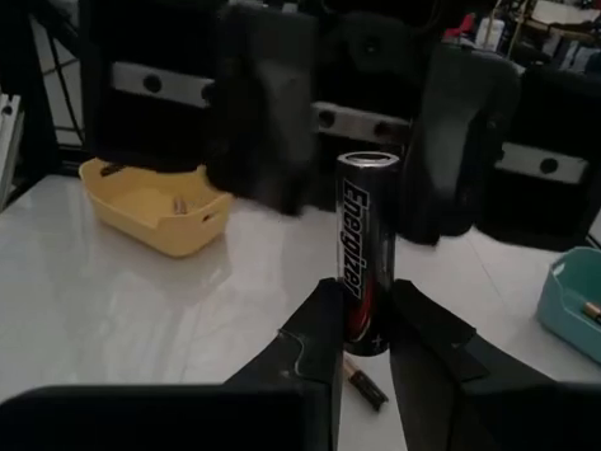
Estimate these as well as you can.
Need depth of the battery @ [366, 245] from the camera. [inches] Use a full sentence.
The depth of the battery @ [366, 245] is 3.6 in.
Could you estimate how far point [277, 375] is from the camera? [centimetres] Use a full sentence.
The z-distance from the camera to point [277, 375] is 6.1 cm.
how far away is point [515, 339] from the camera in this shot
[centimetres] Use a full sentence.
Point [515, 339] appears at a camera distance of 39.2 cm.
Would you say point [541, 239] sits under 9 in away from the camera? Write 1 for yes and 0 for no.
1
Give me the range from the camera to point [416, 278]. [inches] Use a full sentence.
Relative to the camera, point [416, 278] sits at a depth of 17.9 in.
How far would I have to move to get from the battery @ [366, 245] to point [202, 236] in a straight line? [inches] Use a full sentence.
Measured in 3D, the distance from the battery @ [366, 245] to point [202, 236] is 14.6 in.
